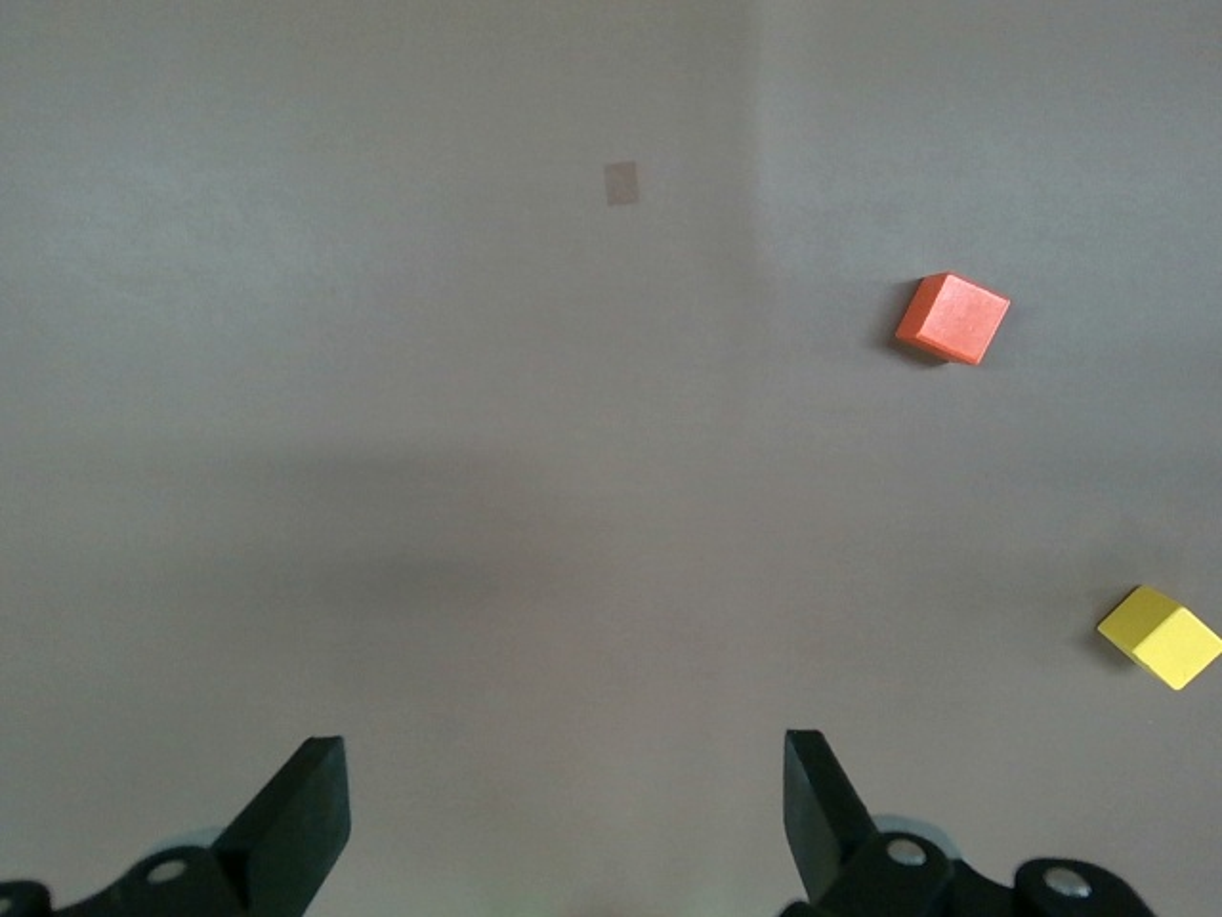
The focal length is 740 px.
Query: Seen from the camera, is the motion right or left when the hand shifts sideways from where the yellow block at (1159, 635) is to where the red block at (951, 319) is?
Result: left
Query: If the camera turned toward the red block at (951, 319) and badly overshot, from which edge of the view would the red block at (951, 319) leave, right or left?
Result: left
